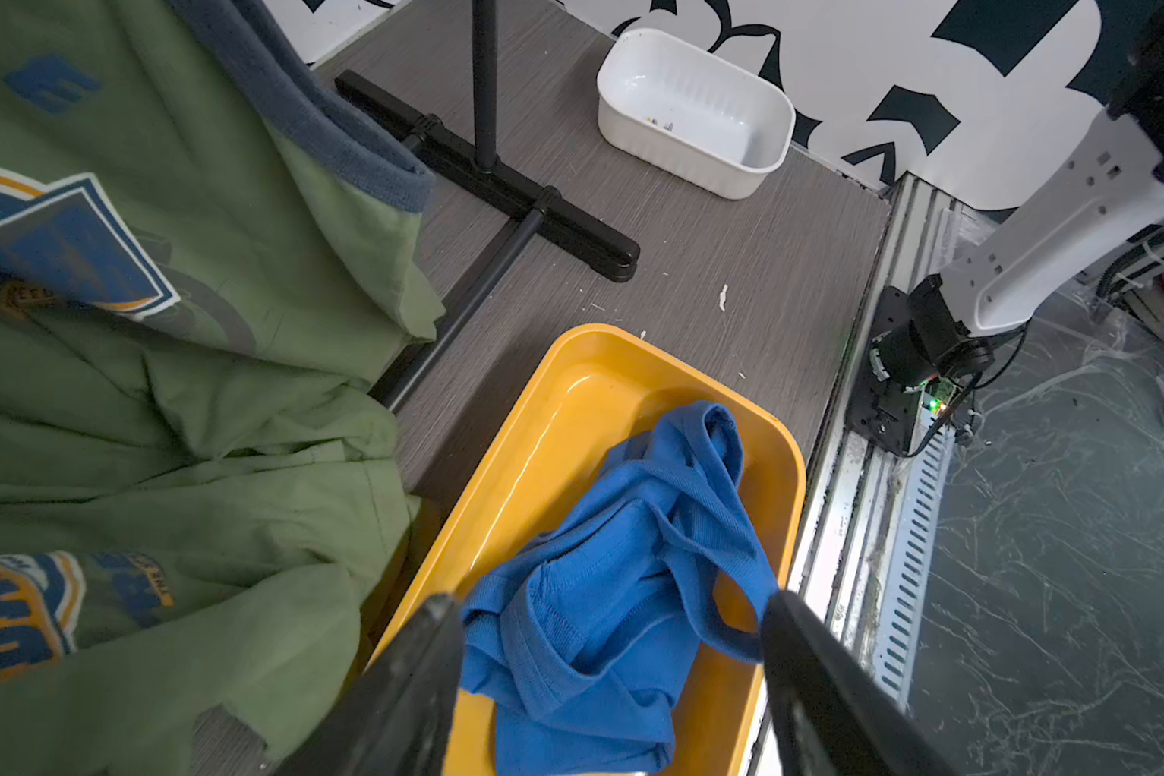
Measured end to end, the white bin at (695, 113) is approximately 26cm.
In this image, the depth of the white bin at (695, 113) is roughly 72cm.
